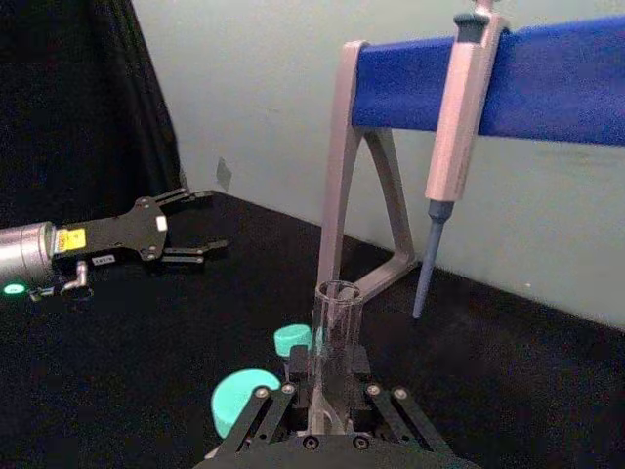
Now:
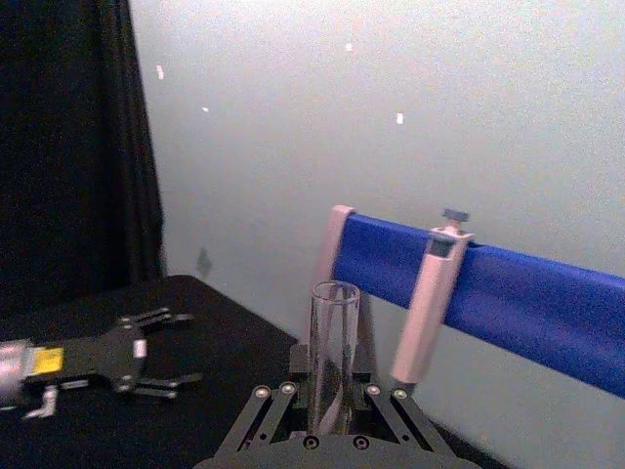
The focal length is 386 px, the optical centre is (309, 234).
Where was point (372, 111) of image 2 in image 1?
out of view
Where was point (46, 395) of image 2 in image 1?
[78, 269]
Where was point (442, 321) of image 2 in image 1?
[477, 132]
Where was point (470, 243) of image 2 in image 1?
[504, 29]
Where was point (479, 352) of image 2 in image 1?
[520, 194]
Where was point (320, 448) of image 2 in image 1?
on the gripper
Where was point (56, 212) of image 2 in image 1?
[68, 140]
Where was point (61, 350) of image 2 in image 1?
[83, 229]
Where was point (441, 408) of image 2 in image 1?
[481, 266]
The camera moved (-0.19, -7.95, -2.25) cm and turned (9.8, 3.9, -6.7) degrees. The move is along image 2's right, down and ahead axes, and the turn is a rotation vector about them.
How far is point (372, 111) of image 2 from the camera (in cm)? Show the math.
Match in image 1: out of view, so can't triangulate
Depth ~ 46.9 cm
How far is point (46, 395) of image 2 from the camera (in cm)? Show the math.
Match in image 1: (78, 269)
Lens distortion: small
Without the rotation = (78, 269) rotated by (-9.8, -3.9, 6.7) degrees = (27, 309)
Parallax in y = 309 - 395 = -86 px
Pixels from centre = 309 - 234 = 75 px
Depth = (focal length * move down - pixels from centre * move ahead) / parallax = (386 * (-7.95) - 75 * (-2.25)) / (-86) = (-3068.7 - (-168.75)) / (-86) = -2899.95 / (-86) = 33.7 cm
